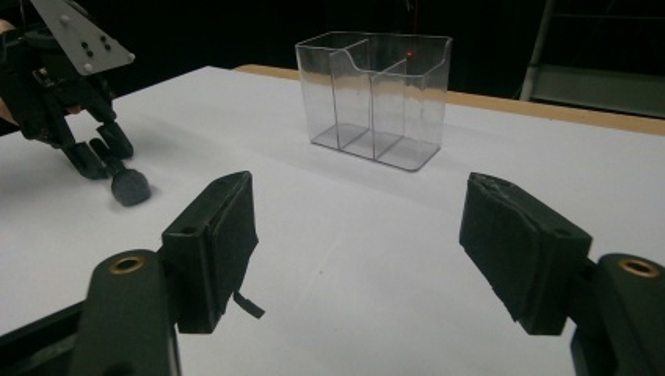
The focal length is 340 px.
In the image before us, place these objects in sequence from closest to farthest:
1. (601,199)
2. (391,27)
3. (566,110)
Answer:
(601,199), (566,110), (391,27)

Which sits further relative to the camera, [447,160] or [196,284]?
[447,160]

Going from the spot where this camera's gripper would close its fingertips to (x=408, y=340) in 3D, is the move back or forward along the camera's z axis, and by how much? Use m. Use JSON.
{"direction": "forward", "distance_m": 0.065}

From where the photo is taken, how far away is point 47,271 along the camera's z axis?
241mm

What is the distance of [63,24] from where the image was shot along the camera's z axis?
267 mm

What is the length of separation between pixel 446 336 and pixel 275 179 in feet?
0.652

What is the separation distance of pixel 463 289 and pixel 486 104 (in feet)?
1.133

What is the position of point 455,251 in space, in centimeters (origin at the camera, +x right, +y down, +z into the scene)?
(8.1, 4.2, 22.4)

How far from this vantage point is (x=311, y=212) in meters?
0.272

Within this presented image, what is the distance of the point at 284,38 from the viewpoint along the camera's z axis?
1546 millimetres

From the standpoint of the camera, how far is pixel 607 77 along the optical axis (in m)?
1.338

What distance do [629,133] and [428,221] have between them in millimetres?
241

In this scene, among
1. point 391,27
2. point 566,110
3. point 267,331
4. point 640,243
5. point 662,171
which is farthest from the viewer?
point 391,27

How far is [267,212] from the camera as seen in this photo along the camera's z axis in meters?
0.277

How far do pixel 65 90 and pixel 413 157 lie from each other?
0.319m

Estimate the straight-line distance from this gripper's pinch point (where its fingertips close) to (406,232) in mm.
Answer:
140

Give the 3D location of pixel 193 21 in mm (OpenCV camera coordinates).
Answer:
(-486, -588, 1193)

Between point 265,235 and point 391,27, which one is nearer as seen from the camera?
point 265,235

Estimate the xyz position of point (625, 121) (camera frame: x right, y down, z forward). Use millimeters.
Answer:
(341, -77, 394)

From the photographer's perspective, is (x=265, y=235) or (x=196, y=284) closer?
(x=196, y=284)

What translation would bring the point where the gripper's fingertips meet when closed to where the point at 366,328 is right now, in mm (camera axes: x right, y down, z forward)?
(10, 70, 72)

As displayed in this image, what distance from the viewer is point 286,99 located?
1.607ft

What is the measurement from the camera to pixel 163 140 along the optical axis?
0.411 meters

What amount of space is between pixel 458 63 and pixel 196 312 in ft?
5.704

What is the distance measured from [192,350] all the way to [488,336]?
15.7 centimetres

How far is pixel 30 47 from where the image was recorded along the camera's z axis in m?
0.275

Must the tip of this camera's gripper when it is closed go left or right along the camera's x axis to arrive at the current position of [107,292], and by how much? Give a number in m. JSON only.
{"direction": "left", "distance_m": 0.047}
